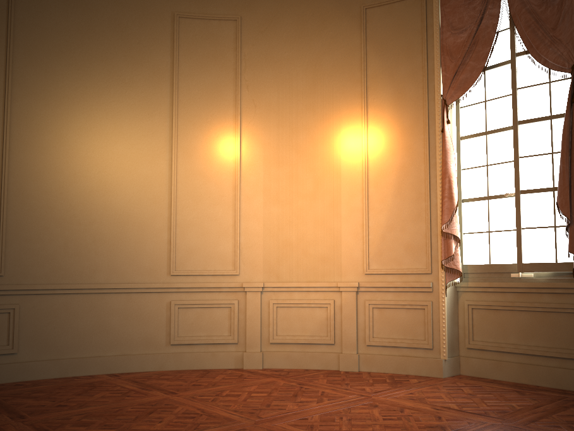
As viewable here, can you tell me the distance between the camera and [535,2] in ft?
15.6

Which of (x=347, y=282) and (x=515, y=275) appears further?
(x=347, y=282)

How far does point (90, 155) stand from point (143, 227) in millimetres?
882

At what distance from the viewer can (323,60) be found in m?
6.03

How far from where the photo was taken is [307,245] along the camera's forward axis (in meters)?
5.86

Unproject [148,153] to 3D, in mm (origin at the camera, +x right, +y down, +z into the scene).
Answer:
(-1438, -647, 5987)

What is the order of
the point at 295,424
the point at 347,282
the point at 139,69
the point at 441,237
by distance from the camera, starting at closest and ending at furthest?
the point at 295,424 < the point at 441,237 < the point at 347,282 < the point at 139,69

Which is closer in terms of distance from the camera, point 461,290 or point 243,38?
point 461,290

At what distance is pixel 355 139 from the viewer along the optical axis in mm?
5806

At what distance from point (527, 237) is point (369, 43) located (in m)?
2.58

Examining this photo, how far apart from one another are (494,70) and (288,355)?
3465mm

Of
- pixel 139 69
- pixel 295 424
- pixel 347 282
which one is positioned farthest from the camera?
pixel 139 69

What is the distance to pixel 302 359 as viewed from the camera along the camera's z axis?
5.72 metres

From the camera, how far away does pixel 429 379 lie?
501 centimetres

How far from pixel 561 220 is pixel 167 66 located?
4.23m

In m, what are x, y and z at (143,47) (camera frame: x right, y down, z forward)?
(-1.51, -1.77, 6.09)

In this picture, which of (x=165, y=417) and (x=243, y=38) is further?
(x=243, y=38)

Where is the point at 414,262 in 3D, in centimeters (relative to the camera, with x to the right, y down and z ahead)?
(124, 46, 537)

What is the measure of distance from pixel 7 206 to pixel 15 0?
1.98 metres

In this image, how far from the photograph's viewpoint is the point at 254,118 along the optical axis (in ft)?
20.0

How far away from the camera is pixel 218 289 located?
19.4 feet

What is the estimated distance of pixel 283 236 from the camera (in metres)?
5.93

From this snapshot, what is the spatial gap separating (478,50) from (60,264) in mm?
4456
